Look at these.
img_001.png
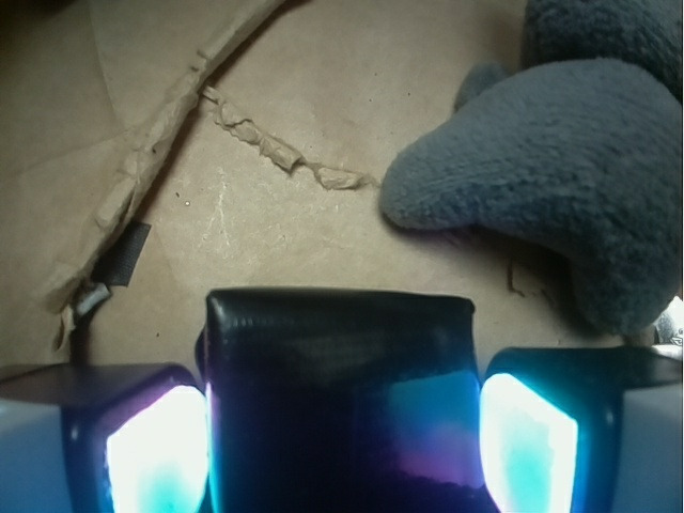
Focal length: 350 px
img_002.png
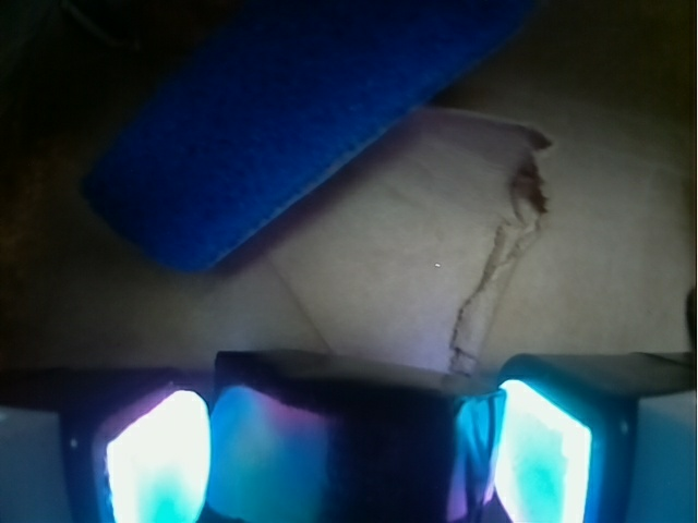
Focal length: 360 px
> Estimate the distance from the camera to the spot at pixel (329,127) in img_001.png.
Roughly 7.9 centimeters.
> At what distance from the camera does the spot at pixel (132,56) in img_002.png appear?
Roughly 7.4 centimeters.
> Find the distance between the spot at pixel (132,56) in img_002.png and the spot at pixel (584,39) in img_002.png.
Roughly 10.4 centimeters.
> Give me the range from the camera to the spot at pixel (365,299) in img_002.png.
Roughly 7.4 centimeters.
